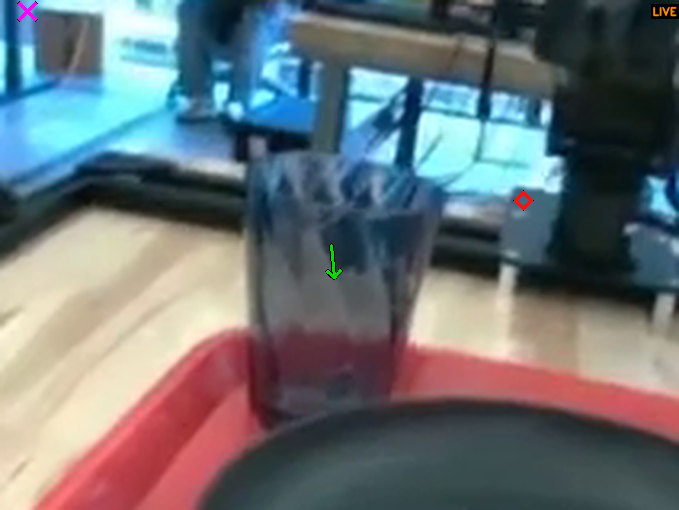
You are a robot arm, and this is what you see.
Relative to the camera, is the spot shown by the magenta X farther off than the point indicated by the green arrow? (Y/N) Y.
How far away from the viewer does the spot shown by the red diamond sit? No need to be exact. 819 mm.
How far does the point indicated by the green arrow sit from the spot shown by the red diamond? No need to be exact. 404 mm.
